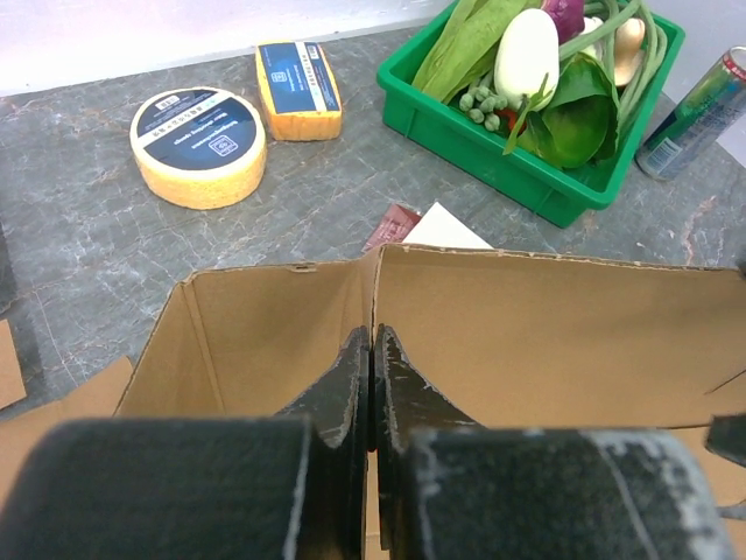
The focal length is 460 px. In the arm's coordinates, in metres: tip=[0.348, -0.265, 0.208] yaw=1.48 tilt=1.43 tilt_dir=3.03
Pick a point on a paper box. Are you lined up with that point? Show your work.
Paper box: pixel (498, 320)
Where the gripper would land if it went straight down: (329, 460)
Gap right in the image ≈ 0.065 m
Gap up in the image ≈ 0.035 m
Image right, in the arm's axes = (cos(yaw), sin(yaw)) = (cos(1.48), sin(1.48)) = (0.091, 0.996)
Image up, in the arm's axes = (-sin(yaw), cos(yaw)) = (-0.996, 0.091)
Move = gap right × image right + gap up × image up = 0.065 × (0.091, 0.996) + 0.035 × (-0.996, 0.091) = (-0.029, 0.068) m
Target = tip + move = (0.348, -0.265) + (-0.029, 0.068) = (0.319, -0.197) m
Length of the move = √((-0.029)² + 0.068²) = 0.074 m
Lined up (within 0.02 m)? 0.074 ≥ 0.02, so no
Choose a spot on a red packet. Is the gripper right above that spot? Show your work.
Red packet: pixel (400, 221)
Where the gripper would land if it went straight down: (329, 460)
Gap right in the image ≈ 0.052 m
Gap up in the image ≈ 0.204 m
Image right, in the arm's axes = (cos(yaw), sin(yaw)) = (cos(1.48), sin(1.48)) = (0.091, 0.996)
Image up, in the arm's axes = (-sin(yaw), cos(yaw)) = (-0.996, 0.091)
Move = gap right × image right + gap up × image up = 0.052 × (0.091, 0.996) + 0.204 × (-0.996, 0.091) = (-0.198, 0.070) m
Target = tip + move = (0.348, -0.265) + (-0.198, 0.070) = (0.150, -0.195) m
Length of the move = √((-0.198)² + 0.070²) = 0.210 m
Lined up (within 0.02 m)? 0.210 ≥ 0.02, so no
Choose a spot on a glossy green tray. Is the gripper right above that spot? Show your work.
Glossy green tray: pixel (553, 193)
Where the gripper would land if it went straight down: (329, 460)
Gap right in the image ≈ 0.187 m
Gap up in the image ≈ 0.225 m
Image right, in the arm's axes = (cos(yaw), sin(yaw)) = (cos(1.48), sin(1.48)) = (0.091, 0.996)
Image up, in the arm's axes = (-sin(yaw), cos(yaw)) = (-0.996, 0.091)
Move = gap right × image right + gap up × image up = 0.187 × (0.091, 0.996) + 0.225 × (-0.996, 0.091) = (-0.207, 0.207) m
Target = tip + move = (0.348, -0.265) + (-0.207, 0.207) = (0.141, -0.058) m
Length of the move = √((-0.207)² + 0.207²) = 0.293 m
Lined up (within 0.02 m)? 0.293 ≥ 0.02, so no
